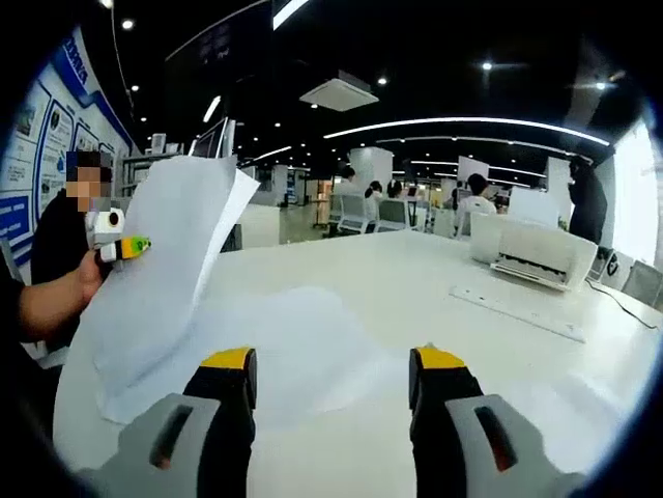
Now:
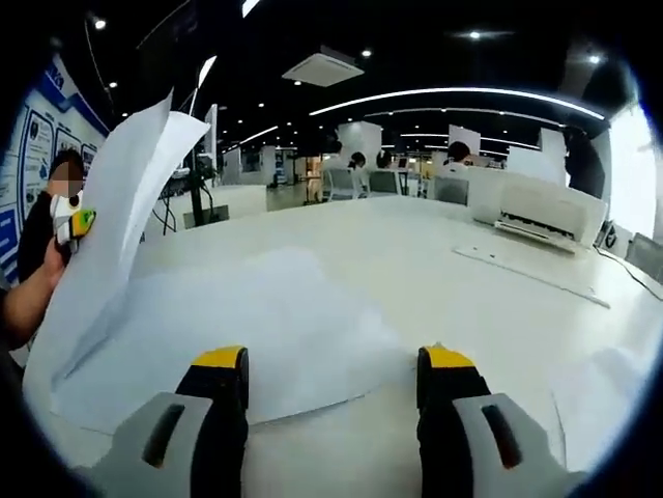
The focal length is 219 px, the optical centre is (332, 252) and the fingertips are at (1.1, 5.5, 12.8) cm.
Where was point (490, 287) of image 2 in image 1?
[474, 327]
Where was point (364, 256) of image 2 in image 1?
[375, 296]
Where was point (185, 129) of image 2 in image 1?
[246, 187]
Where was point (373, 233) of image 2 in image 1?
[383, 274]
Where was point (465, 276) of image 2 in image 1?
[455, 316]
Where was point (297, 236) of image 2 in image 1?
[318, 272]
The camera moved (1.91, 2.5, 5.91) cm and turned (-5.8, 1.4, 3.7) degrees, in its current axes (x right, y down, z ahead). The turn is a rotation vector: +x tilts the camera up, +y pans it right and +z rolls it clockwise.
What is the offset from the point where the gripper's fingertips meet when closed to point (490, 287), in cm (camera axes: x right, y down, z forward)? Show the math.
Same point in image 1: (474, 327)
Lens distortion: too large to triangulate
Estimated depth ≈ 18.3 cm
Right of the camera ≈ 16.6 cm
Down from the camera ≈ 3.7 cm
Offset = (right, down, depth) - fingertips = (16.6, 3.7, 18.3) - (1.1, 5.5, 12.8) = (15.5, -1.8, 5.5) cm
Between the fingers? no
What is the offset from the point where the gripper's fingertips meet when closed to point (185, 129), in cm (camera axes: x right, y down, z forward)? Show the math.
Same point in image 1: (246, 187)
Lens distortion: too large to triangulate
Estimated depth ≈ 13.3 cm
Right of the camera ≈ -12.5 cm
Down from the camera ≈ -10.5 cm
Offset = (right, down, depth) - fingertips = (-12.5, -10.5, 13.3) - (1.1, 5.5, 12.8) = (-13.6, -16.0, 0.5) cm
Between the fingers? no
